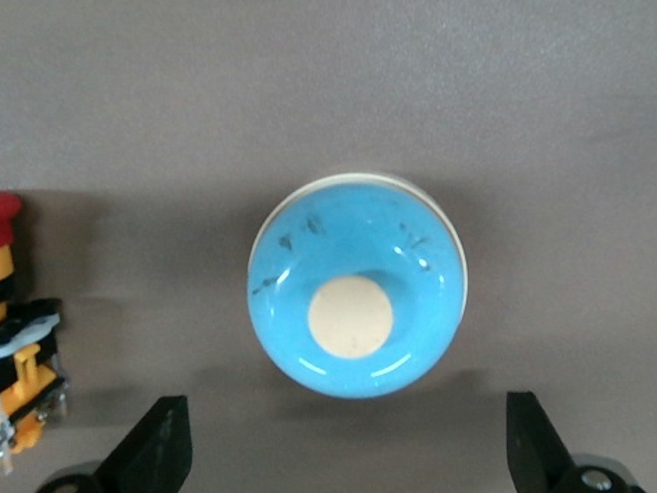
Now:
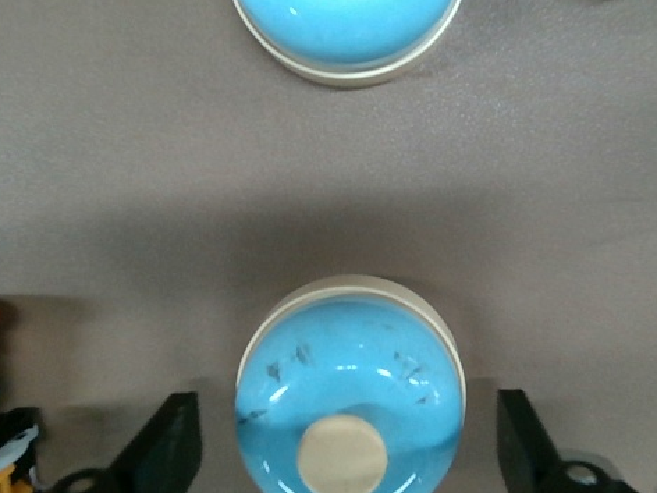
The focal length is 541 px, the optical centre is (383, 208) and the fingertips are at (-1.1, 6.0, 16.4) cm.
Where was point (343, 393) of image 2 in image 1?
[352, 259]
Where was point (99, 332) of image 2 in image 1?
[116, 226]
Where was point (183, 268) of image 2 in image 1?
[196, 164]
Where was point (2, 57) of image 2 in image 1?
out of view
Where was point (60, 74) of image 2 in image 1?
out of view
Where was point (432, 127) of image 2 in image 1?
[438, 28]
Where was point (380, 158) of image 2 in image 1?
[388, 57]
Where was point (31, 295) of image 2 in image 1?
[51, 190]
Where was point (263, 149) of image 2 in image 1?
[274, 48]
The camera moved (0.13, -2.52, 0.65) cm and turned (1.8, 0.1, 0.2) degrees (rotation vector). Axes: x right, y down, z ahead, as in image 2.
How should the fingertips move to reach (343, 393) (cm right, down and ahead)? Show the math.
Match in image 1: (352, 259)
Lens distortion: small
With the camera's turn undone = (352, 259) rotated by (-1.8, -0.1, -0.2) degrees = (351, 276)
Shift in y = 276 - 393 = -117 px
Pixels from centre = 276 - 208 = 68 px
Depth = (focal length * move down - pixels from centre * move ahead) / shift = (541 * (-2.52) - 68 * 0.65) / (-117) = (-1363.32 - 44.2) / (-117) = -1407.52 / (-117) = 12.0 cm
Right of the camera = (x - centre x) * depth / focal length = (343 - 383) * 12.0 / 541 = -0.9 cm
Down from the camera = (y - centre y) * depth / focal length = (393 - 208) * 12.0 / 541 = 4.1 cm
Offset = (right, down, depth) - fingertips = (-0.9, 4.1, 12.0) - (-1.1, 6.0, 16.4) = (0.2, -1.9, -4.4) cm
Between the fingers? no
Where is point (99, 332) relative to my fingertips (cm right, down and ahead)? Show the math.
Match in image 1: (116, 226)
Lens distortion: small
With the camera's turn undone = (116, 226) rotated by (-1.8, -0.1, -0.2) degrees = (114, 244)
Shift in y = 244 - 332 = -88 px
Pixels from centre = 244 - 208 = 36 px
Depth = (focal length * move down - pixels from centre * move ahead) / shift = (541 * (-2.52) - 36 * 0.65) / (-88) = (-1363.32 - 23.4) / (-88) = -1386.72 / (-88) = 15.8 cm
Right of the camera = (x - centre x) * depth / focal length = (99 - 383) * 15.8 / 541 = -8.3 cm
Down from the camera = (y - centre y) * depth / focal length = (332 - 208) * 15.8 / 541 = 3.6 cm
Offset = (right, down, depth) - fingertips = (-8.3, 3.6, 15.8) - (-1.1, 6.0, 16.4) = (-7.2, -2.4, -0.6) cm
Between the fingers? no
